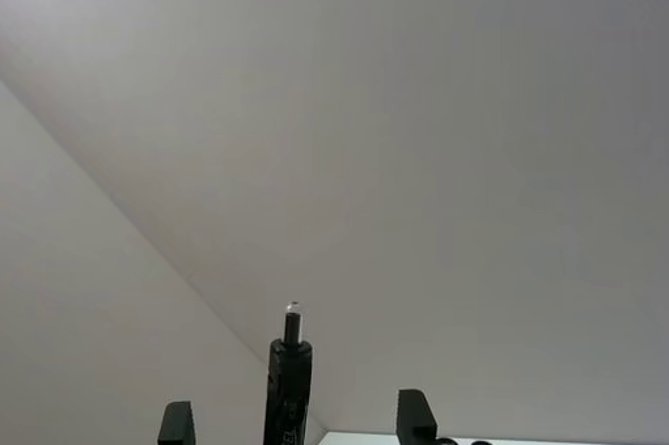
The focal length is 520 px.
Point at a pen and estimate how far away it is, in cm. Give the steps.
Position in the image: (287, 418)
Endpoints: (266, 413), (306, 416)
Size in pixels = sqrt((306 - 266)**2 + (416 - 413)**2) = 40 px
Real size ~ 1.2 cm
Depth = focal length * real size / size in pixels = 520 * 1.2 / 40 = 15.6 cm
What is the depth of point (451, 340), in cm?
51.4
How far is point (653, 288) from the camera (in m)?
0.34
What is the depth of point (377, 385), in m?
0.69
